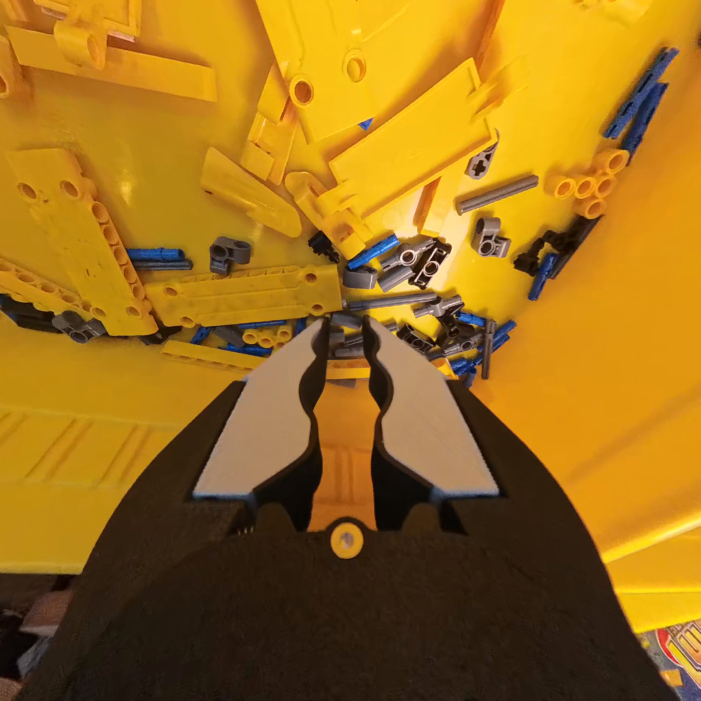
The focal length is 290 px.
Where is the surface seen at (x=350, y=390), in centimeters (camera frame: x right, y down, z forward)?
(0.0, 2.4, 18.2)

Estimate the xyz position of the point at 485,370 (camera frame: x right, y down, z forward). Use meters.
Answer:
(0.077, 0.012, 0.169)

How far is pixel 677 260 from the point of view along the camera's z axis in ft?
0.337

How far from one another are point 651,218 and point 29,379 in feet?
0.904

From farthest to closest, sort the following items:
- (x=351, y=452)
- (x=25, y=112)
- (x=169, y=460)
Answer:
(x=351, y=452) > (x=25, y=112) > (x=169, y=460)

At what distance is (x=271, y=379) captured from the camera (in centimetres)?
9.5

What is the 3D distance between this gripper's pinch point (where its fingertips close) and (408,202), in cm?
6.2

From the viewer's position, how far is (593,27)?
0.285 ft

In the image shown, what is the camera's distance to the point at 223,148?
0.100 metres

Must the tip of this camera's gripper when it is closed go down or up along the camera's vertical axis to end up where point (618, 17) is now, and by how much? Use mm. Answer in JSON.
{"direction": "up", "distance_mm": 82}

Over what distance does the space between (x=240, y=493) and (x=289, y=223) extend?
100 mm

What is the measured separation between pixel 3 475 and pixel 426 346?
0.621 feet

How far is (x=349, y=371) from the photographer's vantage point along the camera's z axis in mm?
163

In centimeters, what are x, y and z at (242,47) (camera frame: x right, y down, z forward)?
(-3.1, -8.7, 8.5)

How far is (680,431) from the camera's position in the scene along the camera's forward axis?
0.099 m

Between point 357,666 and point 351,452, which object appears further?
point 351,452

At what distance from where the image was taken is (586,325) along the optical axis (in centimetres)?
13.0

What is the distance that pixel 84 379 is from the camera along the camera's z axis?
147mm

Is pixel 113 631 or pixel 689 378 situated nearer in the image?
pixel 113 631

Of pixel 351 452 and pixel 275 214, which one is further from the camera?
pixel 351 452

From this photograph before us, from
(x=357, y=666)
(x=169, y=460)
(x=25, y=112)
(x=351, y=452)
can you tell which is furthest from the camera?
(x=351, y=452)

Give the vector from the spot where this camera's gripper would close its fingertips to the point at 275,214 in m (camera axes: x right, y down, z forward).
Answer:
(-0.030, -0.039, -0.037)

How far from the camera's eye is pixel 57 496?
11.3 cm

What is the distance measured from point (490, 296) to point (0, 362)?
0.244 metres

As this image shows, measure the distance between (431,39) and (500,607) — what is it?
13.5 cm

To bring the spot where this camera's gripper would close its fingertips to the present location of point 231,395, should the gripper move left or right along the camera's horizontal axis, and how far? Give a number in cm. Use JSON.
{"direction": "left", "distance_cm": 3.6}

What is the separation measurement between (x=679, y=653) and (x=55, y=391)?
474 millimetres
